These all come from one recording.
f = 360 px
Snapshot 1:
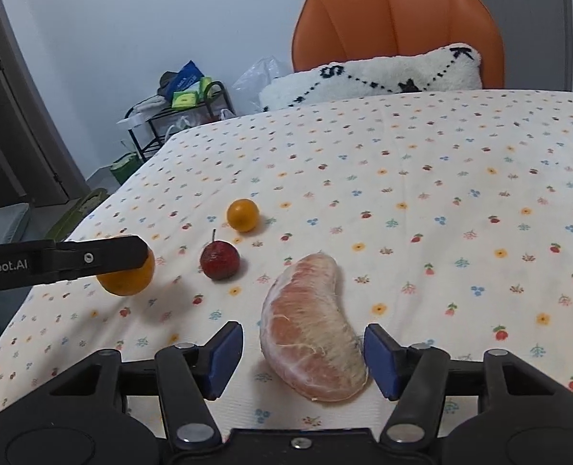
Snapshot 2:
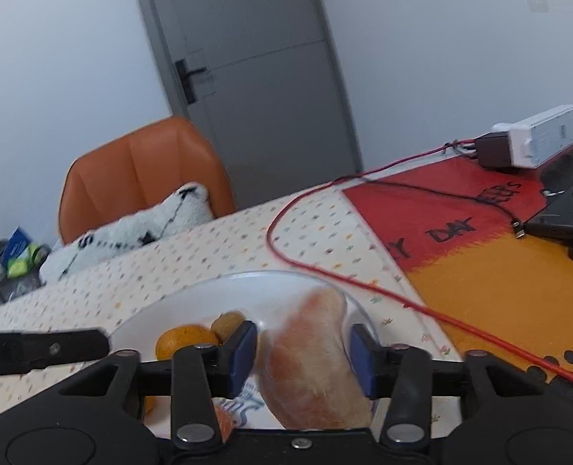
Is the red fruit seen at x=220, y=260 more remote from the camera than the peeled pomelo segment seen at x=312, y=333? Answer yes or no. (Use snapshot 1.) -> yes
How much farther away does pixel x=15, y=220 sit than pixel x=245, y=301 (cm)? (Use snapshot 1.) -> 97.5 cm
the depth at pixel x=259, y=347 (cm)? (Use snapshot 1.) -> 17.9 cm
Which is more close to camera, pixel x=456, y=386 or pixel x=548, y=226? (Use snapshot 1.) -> pixel x=456, y=386
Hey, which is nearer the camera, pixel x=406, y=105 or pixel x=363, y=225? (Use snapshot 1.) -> pixel x=363, y=225
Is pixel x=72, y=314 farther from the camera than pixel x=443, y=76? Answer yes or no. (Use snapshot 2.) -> no
